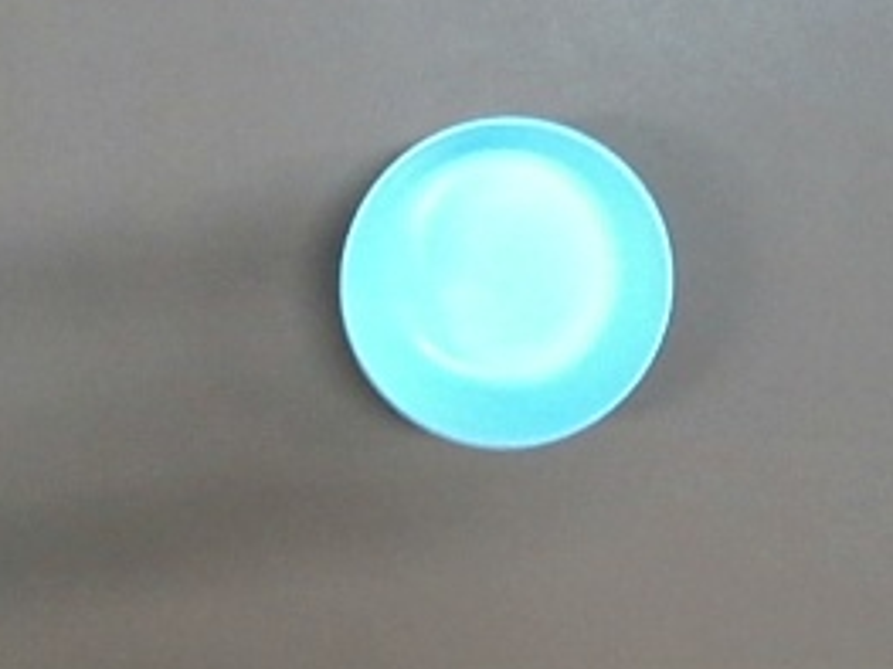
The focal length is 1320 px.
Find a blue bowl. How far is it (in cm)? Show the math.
Pixel: (504, 259)
Edges: (341, 281), (670, 281)
Size in pixels = 670 − 341 = 329 px
Physical size ≈ 12.4 cm
Distance from the camera = focal length × physical size ÷ size in pixels = 1320 × 12.4 ÷ 329 = 49.8 cm
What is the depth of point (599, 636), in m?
0.558
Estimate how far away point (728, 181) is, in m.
0.513
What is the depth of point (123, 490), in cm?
54.4
